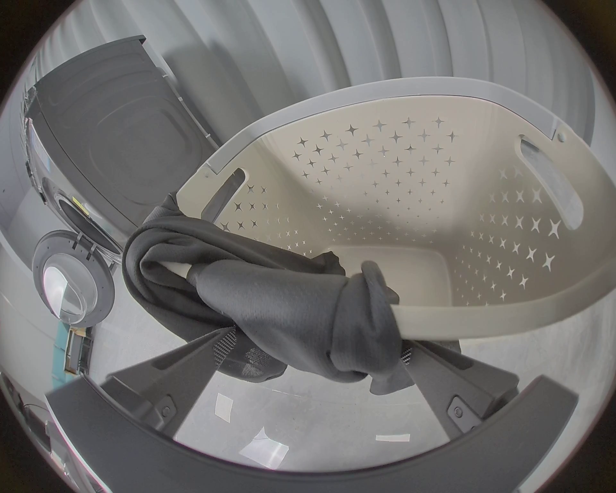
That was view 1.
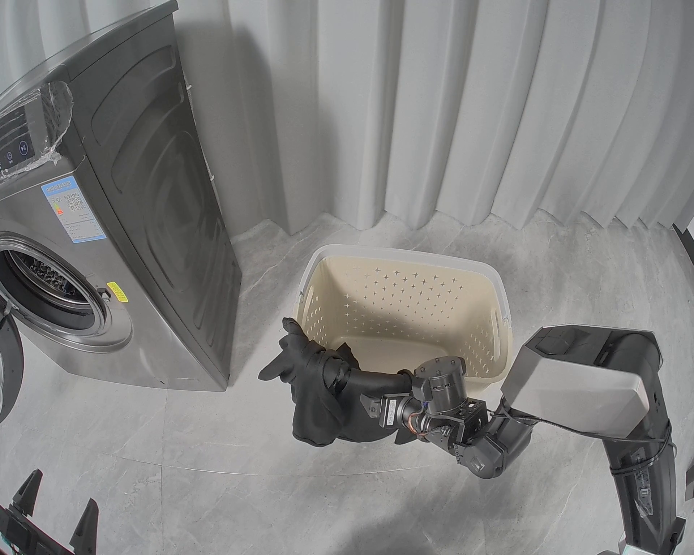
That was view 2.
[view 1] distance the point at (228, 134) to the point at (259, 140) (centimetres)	46.4
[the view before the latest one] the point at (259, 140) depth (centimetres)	24.1
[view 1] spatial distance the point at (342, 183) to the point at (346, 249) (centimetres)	19.8
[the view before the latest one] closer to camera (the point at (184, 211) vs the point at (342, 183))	point at (184, 211)
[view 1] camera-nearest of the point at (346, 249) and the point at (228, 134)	point at (346, 249)
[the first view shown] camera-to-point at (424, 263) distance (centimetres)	34.3
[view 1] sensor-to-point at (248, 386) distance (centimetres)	32.3
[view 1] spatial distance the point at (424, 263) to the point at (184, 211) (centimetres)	45.9
